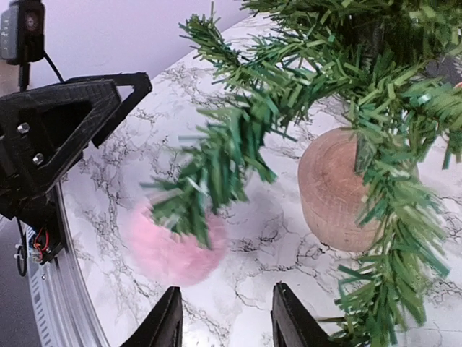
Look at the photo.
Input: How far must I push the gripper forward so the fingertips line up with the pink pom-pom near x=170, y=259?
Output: 0.126m from the fingertips.
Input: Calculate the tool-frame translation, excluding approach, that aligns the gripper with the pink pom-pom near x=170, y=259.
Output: Move the gripper 0.059m to the left and 0.109m down.
